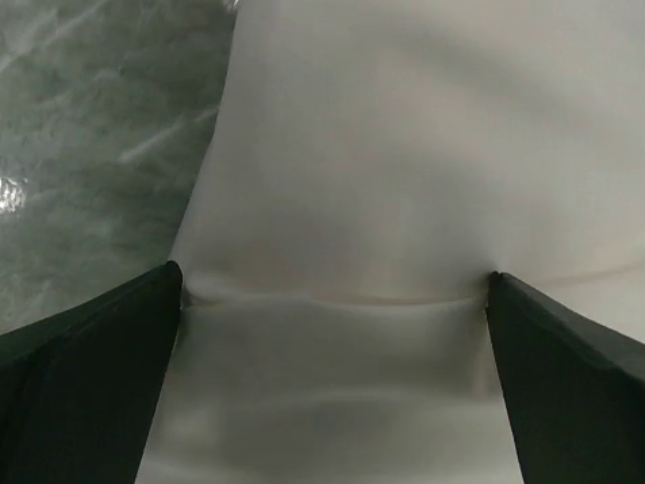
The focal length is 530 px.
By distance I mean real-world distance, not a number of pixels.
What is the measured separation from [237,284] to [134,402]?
5.2cm

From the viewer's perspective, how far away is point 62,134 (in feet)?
0.583

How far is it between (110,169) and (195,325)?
6.5 cm

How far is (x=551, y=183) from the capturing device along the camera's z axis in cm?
20.2

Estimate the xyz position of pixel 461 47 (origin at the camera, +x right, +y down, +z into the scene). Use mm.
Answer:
(51, -71, 187)

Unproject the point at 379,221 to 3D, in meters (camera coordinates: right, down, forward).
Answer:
(0.019, -0.007, 0.179)

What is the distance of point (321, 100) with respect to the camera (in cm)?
17.5

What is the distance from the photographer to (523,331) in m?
0.119

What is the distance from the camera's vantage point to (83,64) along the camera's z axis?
17.1 centimetres

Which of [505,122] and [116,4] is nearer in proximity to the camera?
[116,4]

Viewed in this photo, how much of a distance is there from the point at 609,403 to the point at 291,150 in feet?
0.400

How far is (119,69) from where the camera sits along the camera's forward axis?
175mm

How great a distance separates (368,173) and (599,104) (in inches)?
4.29

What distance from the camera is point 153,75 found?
17.9cm

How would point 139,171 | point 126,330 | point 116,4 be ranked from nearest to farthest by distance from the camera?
point 126,330, point 116,4, point 139,171

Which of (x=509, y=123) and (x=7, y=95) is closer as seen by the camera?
(x=7, y=95)

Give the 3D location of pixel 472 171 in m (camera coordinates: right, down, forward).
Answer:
(0.055, -0.026, 0.190)

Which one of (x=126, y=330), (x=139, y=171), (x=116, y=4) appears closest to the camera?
(x=126, y=330)

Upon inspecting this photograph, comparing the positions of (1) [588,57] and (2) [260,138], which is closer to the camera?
(2) [260,138]

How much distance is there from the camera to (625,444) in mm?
73

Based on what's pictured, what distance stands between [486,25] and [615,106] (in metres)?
0.072

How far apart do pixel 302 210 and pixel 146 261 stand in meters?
0.069

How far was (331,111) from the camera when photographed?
176 mm
